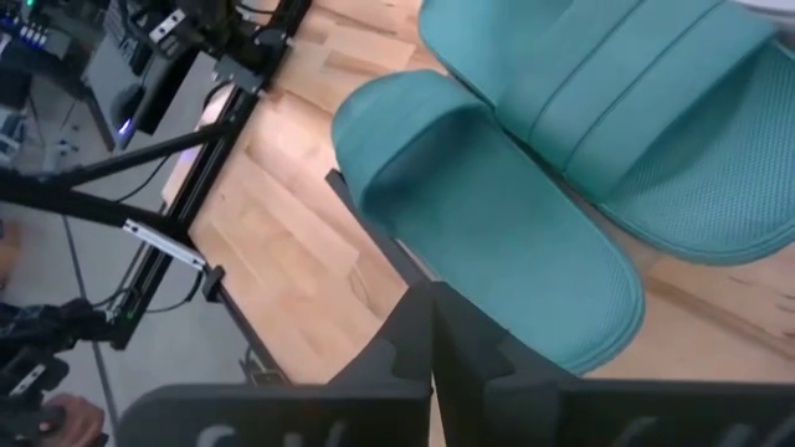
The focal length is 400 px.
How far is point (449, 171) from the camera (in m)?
0.26
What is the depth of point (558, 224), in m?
0.21
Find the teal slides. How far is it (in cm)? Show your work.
Pixel: (498, 224)
Edges: (432, 272), (542, 170)
Apparent span = sqrt((542 - 432)^2 + (272 - 170)^2) = 150 px
Actual span ≈ 8.7 cm
Depth = focal length * actual span / apparent span = 400 * 8.7 / 150 = 23.2 cm
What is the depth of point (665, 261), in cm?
32.4
